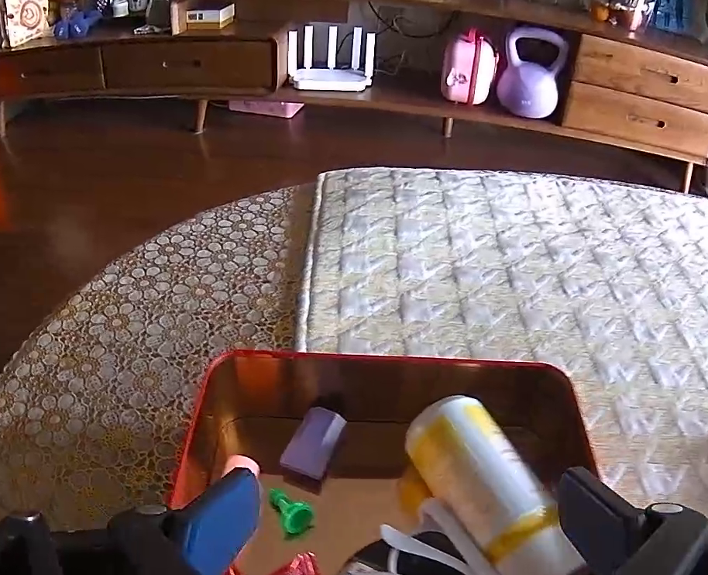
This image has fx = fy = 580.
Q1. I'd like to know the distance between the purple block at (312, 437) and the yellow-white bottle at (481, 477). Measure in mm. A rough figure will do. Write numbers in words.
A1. Ninety-two millimetres

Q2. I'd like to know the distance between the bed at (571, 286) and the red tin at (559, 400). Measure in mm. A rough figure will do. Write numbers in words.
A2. One hundred eighty-four millimetres

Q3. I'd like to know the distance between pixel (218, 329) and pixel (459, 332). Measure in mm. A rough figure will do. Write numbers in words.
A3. One hundred sixty-six millimetres

